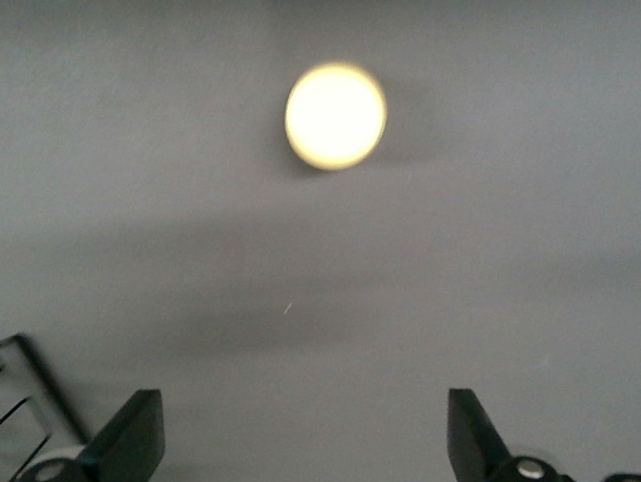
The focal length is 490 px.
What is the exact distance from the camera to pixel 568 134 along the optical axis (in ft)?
1.206

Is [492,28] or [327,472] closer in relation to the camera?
[492,28]

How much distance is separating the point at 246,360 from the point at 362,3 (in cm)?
30.5

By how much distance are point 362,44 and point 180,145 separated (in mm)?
159

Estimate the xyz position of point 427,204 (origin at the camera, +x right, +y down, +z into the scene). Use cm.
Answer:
(8.6, -2.9, 38.7)

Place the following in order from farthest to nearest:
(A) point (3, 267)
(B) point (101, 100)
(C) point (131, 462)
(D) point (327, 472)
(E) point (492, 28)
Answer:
(D) point (327, 472) → (A) point (3, 267) → (B) point (101, 100) → (E) point (492, 28) → (C) point (131, 462)

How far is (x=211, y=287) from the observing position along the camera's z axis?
0.413m

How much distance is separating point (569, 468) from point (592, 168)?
0.281 metres

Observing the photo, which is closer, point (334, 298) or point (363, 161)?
point (363, 161)

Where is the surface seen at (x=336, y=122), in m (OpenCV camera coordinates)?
(0.009, -0.068, 0.278)

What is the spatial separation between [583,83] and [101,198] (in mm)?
386

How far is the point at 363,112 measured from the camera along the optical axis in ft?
0.906

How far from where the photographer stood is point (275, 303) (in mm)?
415

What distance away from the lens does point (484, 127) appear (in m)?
0.369

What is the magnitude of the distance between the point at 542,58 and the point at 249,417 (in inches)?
15.18

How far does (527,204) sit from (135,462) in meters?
0.343

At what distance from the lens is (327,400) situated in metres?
0.439

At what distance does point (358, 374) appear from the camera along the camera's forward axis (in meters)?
0.430

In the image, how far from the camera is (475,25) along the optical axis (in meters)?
0.350

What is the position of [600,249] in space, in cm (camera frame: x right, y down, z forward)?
(22.8, 0.7, 39.1)

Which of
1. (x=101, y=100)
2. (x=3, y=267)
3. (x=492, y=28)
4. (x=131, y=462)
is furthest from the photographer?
(x=3, y=267)

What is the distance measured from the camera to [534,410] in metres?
0.434

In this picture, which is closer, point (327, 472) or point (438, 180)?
point (438, 180)
